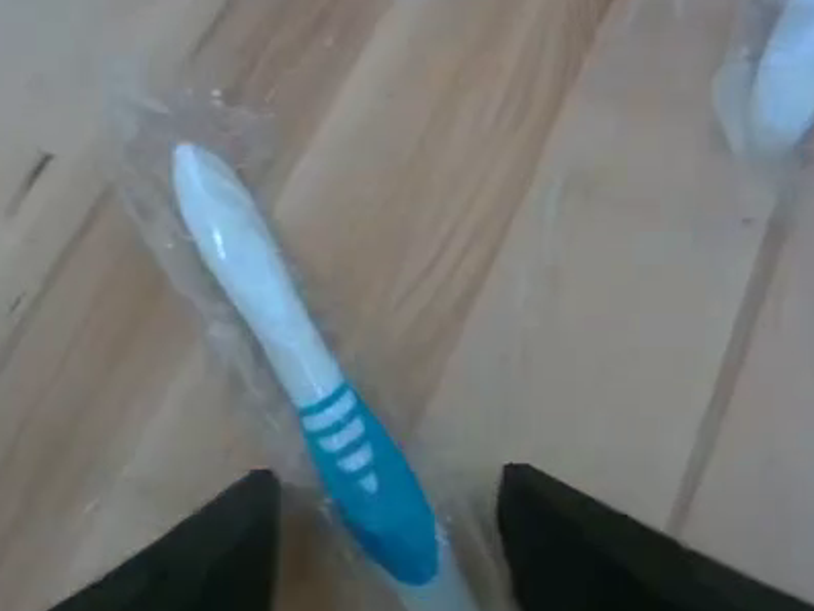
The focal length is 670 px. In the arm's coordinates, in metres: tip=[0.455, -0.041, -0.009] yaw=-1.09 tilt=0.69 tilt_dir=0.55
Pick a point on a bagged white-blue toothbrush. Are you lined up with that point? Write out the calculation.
Bagged white-blue toothbrush: at (300, 409)
Where the gripper would land if lowered vertically: (397, 481)
Gap right in the image: about -0.016 m
Gap up in the image: about 0.011 m
Image right, in the arm's axes = (cos(yaw), sin(yaw)) = (cos(-1.09), sin(-1.09)) = (0.462, -0.887)
Image up, in the arm's axes = (-sin(yaw), cos(yaw)) = (0.887, 0.462)
Move = gap right * image right + gap up * image up = -0.016 * (0.462, -0.887) + 0.011 * (0.887, 0.462) = (0.002, 0.019) m
Goal = tip + move = (0.455, -0.041) + (0.002, 0.019) = (0.457, -0.022) m
Distance to move = sqrt(0.002^2 + 0.019^2) = 0.019 m
Lined up (within 0.02 m)? 0.019 < 0.02, so yes
